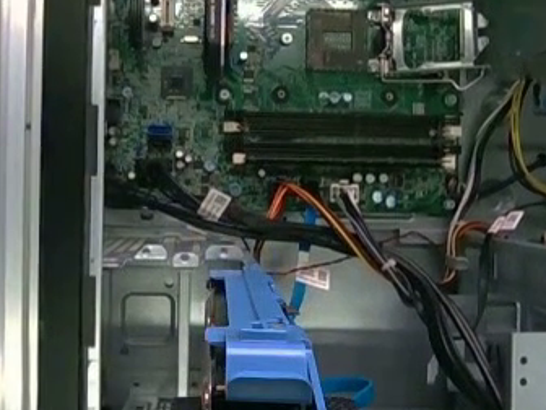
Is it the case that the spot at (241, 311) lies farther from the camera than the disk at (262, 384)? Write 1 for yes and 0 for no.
1
